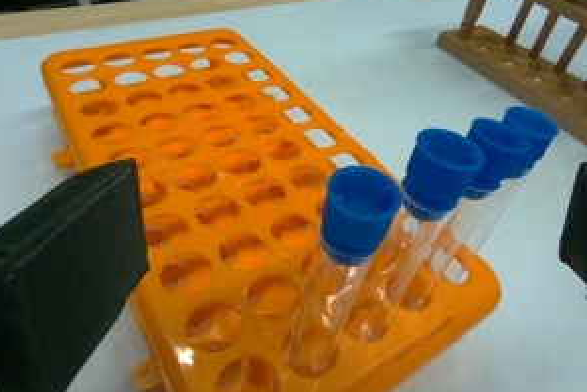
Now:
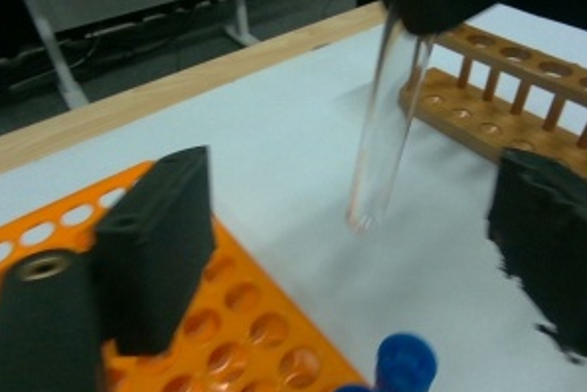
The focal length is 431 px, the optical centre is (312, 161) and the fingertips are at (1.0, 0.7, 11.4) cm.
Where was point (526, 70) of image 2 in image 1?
out of view
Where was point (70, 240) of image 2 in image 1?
[153, 69]
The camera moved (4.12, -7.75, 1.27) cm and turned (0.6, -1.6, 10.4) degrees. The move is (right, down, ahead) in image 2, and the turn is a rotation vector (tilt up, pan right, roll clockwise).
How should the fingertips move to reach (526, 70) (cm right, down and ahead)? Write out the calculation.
Match in image 1: out of view, so can't triangulate
Depth by eye ≈ 29.8 cm
Right of the camera = (x - centre x) × depth / focal length = (526 - 312) × 29.8 / 431 = 14.8 cm
Down from the camera = (y - centre y) × depth / focal length = (70 - 161) × 29.8 / 431 = -6.3 cm
From the fingertips = (right, down, depth) - fingertips = (14.8, -6.3, 29.8) - (1.0, 0.7, 11.4) = (13.8, -7.0, 18.4) cm
Between the fingers? no
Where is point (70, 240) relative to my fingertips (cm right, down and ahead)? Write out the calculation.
Match in image 1: (153, 69)
Lens distortion: small
With the camera's turn undone = (153, 69) rotated by (-0.6, 1.6, -10.4) degrees = (153, 103)
Parallax in y = 103 - 240 = -137 px
Pixels from centre = 103 - 161 = -58 px
Depth = (focal length × move down - pixels from centre × move ahead) / parallax = (431 × (-7.75) - (-58) × 1.27) / (-137) = (-3340.25 - (-73.66)) / (-137) = -3266.59 / (-137) = 23.8 cm
Right of the camera ≈ -13.5 cm
Down from the camera ≈ 4.4 cm
From the fingertips = (right, down, depth) - fingertips = (-13.5, 4.4, 23.8) - (1.0, 0.7, 11.4) = (-14.5, 3.7, 12.4) cm
Between the fingers? no
